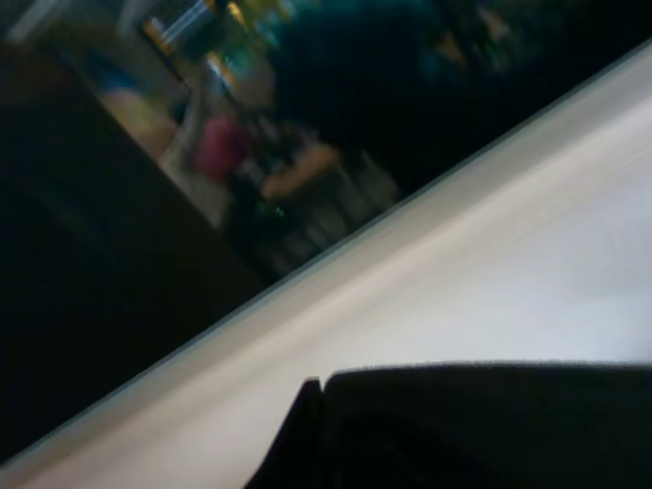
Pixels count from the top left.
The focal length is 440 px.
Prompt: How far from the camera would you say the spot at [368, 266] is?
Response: approx. 303 mm

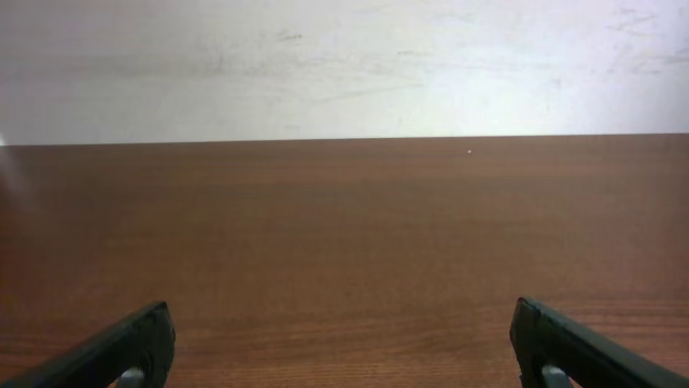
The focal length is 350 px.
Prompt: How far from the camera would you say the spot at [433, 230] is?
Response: approx. 403 mm

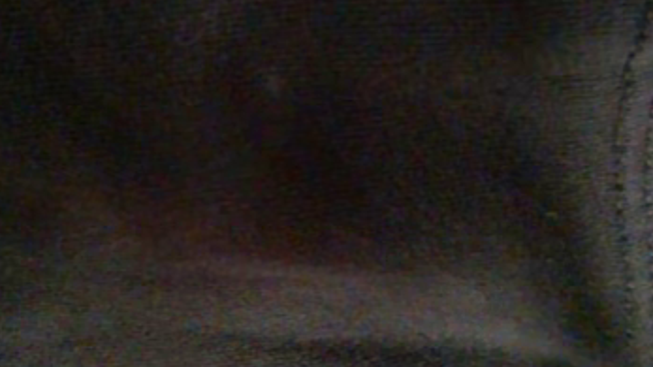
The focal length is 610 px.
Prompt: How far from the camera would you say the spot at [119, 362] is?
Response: approx. 90 mm

